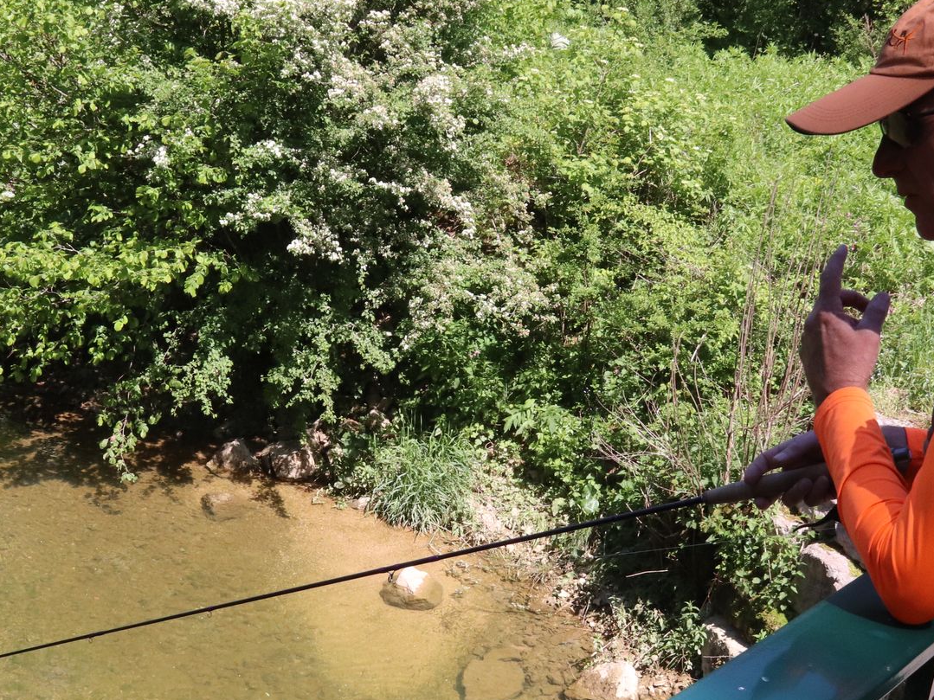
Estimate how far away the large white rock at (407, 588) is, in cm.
762.9
